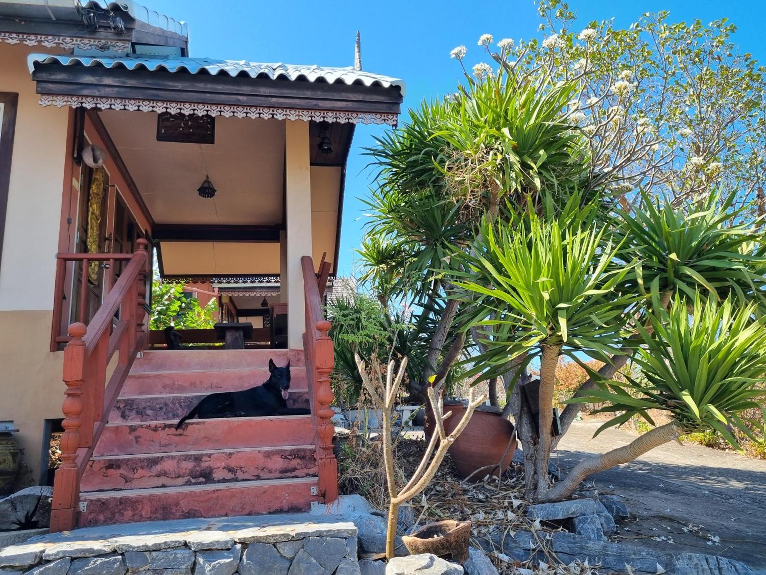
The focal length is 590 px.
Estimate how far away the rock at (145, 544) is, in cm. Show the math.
Edges: (115, 544), (185, 540)
Physical span: about 36.8 cm
Apparent span = sqrt((185 - 115)^2 + (544 - 540)^2) = 70 px
Distance = focal length * physical span / apparent span = 590 * 36.8 / 70 = 310.2 cm
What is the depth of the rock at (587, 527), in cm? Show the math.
Edges: (572, 527), (602, 527)
Physical span: about 22.1 cm
Apparent span = 602 - 572 = 30 px
Distance = focal length * physical span / apparent span = 590 * 22.1 / 30 = 434.6 cm
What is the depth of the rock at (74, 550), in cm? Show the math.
Edges: (44, 552), (114, 545)
Physical span: about 36.6 cm
Apparent span = sqrt((114 - 44)^2 + (552 - 545)^2) = 70 px
Distance = focal length * physical span / apparent span = 590 * 36.6 / 70 = 308.5 cm
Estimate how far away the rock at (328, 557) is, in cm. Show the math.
Edges: (303, 548), (347, 548)
Physical span: about 23.7 cm
Apparent span = 347 - 303 = 44 px
Distance = focal length * physical span / apparent span = 590 * 23.7 / 44 = 317.8 cm
